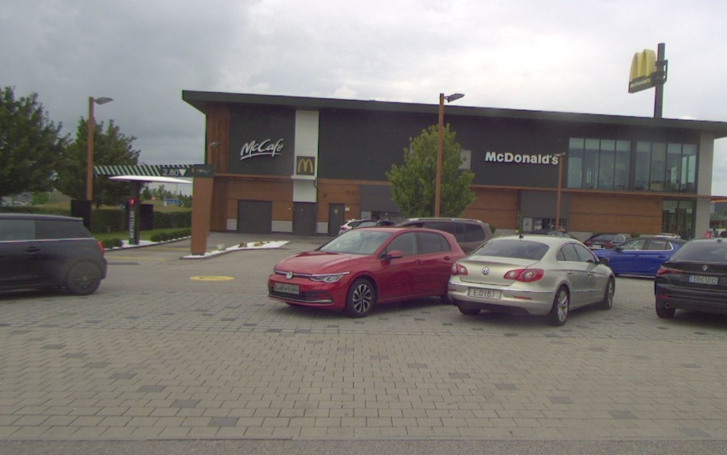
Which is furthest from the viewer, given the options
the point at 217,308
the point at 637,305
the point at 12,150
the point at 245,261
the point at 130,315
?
the point at 12,150

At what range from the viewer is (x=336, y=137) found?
139 ft

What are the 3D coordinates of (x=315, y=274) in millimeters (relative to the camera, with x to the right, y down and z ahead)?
(-735, 705, 9274)

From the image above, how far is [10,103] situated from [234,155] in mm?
16371

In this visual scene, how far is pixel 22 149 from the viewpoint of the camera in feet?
85.2

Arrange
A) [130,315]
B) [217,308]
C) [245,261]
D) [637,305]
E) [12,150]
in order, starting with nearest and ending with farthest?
[130,315], [217,308], [637,305], [245,261], [12,150]

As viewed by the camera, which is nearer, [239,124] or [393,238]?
[393,238]

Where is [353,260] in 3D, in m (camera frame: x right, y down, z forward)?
(-0.15, 0.50, 9.46)

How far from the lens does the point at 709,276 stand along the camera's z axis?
9140 millimetres

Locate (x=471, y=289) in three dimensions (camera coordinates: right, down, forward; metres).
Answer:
(1.68, 0.92, 9.03)

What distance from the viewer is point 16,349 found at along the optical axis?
6.67 metres

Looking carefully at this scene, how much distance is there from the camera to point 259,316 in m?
9.19

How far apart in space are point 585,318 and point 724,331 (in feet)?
6.78

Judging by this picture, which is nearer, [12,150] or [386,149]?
[12,150]

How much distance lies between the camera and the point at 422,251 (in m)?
10.7

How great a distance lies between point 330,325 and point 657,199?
41192mm

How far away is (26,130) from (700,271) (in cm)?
2706

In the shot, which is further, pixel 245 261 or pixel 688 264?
pixel 245 261

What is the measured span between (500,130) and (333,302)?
35.9 meters

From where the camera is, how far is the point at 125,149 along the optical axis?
3539 cm

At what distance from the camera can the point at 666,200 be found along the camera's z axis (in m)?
42.8

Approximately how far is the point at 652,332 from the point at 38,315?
9031mm

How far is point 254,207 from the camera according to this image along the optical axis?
4261 cm
